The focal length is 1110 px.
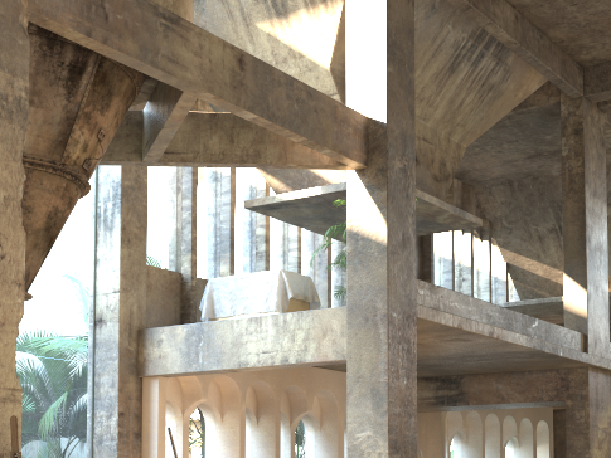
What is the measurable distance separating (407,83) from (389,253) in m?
2.37

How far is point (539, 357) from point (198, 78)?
9.12 meters

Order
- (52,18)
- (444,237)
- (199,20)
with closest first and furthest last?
(52,18), (199,20), (444,237)

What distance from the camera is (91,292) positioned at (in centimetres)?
5148

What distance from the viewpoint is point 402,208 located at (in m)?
14.3

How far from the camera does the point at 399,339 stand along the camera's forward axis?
13842 millimetres

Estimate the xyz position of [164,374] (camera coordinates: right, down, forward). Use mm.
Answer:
(-2070, 2121, 16136)

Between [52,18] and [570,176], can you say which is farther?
[570,176]

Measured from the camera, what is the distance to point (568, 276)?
2019 centimetres

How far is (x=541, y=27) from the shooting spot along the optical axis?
19212 millimetres

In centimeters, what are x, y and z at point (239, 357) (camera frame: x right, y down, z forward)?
(-92, 179, 1539)

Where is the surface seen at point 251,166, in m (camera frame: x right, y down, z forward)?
(-0.68, -0.76, 14.28)

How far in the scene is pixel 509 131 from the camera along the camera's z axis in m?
22.7

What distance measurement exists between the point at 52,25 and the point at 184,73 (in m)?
1.68

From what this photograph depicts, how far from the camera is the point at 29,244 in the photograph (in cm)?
1158

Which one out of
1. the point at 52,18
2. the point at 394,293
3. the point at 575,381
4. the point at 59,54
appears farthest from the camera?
the point at 575,381

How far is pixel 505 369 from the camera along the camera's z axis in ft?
65.7

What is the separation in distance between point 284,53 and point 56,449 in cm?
4289

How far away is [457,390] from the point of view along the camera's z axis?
2098 cm

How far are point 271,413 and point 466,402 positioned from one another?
426cm

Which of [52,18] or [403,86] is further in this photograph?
[403,86]

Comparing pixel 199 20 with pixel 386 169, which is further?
pixel 199 20

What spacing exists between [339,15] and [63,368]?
43155 millimetres
